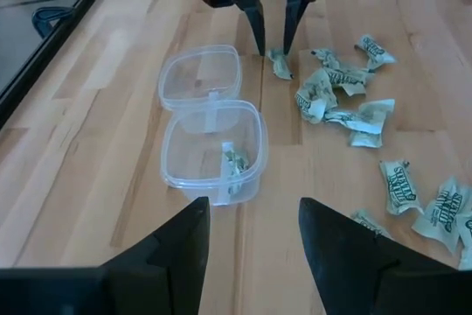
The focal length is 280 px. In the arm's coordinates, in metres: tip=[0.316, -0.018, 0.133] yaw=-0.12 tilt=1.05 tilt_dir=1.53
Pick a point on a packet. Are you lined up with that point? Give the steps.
Packet: pixel (433, 226)
Where the gripper would land, going straight down: (269, 297)
Offset right in the image ≈ 0.126 m
Offset up in the image ≈ 0.041 m
Image right, in the arm's axes = (cos(yaw), sin(yaw)) = (cos(-0.12), sin(-0.12)) = (0.993, -0.120)
Image up, in the arm's axes = (-sin(yaw), cos(yaw)) = (0.120, 0.993)
Move = offset right × image right + offset up × image up = 0.126 × (0.993, -0.120) + 0.041 × (0.120, 0.993) = (0.130, 0.026) m
Target = tip + move = (0.316, -0.018) + (0.130, 0.026) = (0.446, 0.008) m
Length of the move = √(0.130² + 0.026²) = 0.133 m
Lined up (within 0.02 m)? 0.133 ≥ 0.02, so no
